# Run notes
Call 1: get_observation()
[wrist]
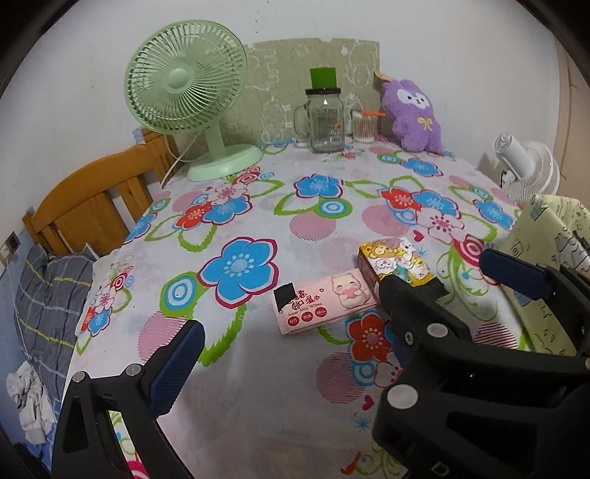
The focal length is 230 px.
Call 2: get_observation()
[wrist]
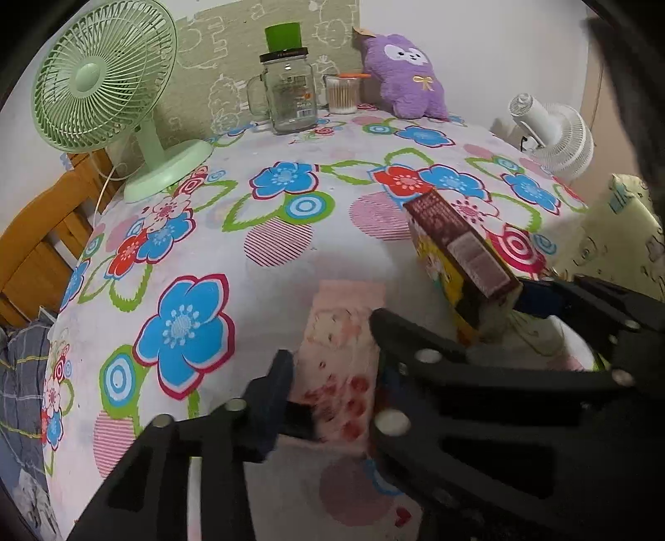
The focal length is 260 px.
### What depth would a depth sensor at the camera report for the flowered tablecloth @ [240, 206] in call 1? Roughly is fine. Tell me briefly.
31 cm from the camera.

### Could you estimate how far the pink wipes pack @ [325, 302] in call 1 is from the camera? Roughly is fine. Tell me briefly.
Somewhere near 17 cm.

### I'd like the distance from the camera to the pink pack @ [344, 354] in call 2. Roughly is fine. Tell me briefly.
Roughly 12 cm from the viewpoint.

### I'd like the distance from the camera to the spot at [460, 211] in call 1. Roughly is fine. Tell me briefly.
25 cm, roughly.

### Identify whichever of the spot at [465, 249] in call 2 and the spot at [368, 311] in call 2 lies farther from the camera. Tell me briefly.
Probably the spot at [368, 311] in call 2.

